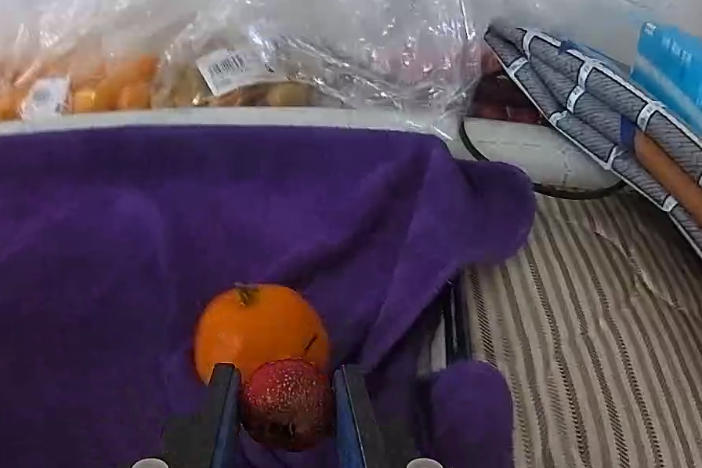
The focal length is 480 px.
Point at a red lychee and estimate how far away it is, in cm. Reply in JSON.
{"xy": [287, 403], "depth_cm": 10.9}
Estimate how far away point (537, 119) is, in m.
0.26
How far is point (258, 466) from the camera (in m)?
0.14
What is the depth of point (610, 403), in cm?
15.0
